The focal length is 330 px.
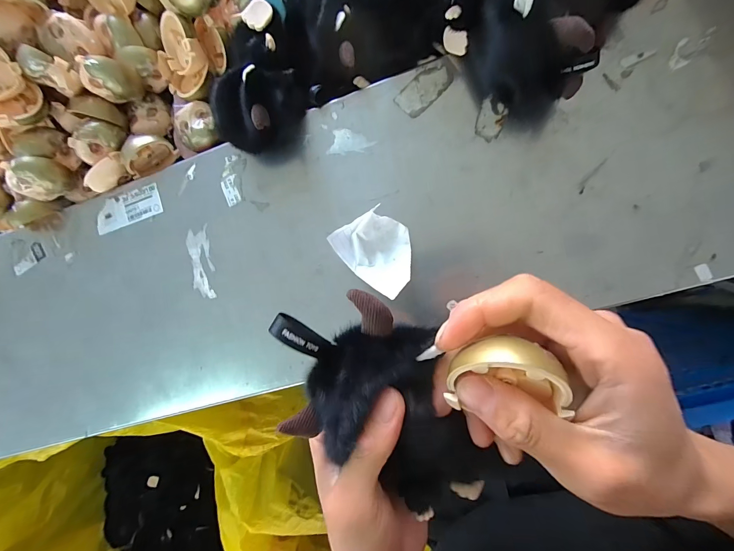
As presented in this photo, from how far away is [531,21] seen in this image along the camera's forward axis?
21.9 centimetres

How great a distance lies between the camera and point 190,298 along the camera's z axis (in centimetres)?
32.8

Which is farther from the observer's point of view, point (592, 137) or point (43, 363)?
point (43, 363)

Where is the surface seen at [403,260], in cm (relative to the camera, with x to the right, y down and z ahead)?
(3.1, -1.3, 28.4)

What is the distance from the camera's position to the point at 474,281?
282 mm

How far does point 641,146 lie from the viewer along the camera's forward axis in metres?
0.257

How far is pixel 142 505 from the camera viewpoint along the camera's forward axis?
0.641 m

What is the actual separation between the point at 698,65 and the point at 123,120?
510 mm

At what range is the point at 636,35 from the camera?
255 mm

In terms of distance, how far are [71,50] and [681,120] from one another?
1.712 ft

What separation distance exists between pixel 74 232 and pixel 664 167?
0.551 m

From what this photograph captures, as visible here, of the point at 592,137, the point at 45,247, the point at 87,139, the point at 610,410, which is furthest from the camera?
the point at 45,247

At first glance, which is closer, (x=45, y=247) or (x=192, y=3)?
(x=192, y=3)

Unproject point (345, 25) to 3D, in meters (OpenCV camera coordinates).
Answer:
(-0.018, -0.213, 0.282)

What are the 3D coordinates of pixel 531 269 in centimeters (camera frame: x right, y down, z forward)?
(13.5, -0.5, 27.2)

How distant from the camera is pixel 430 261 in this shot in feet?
0.938

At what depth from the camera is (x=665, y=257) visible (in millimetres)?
258

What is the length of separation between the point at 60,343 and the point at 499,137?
47.9 centimetres

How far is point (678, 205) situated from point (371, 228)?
238 millimetres

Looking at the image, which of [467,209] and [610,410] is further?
[467,209]

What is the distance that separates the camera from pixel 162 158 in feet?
1.156

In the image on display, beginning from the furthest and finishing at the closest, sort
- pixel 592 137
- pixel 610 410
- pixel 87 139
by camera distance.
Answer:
pixel 87 139 → pixel 592 137 → pixel 610 410

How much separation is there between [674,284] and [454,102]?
0.226 m
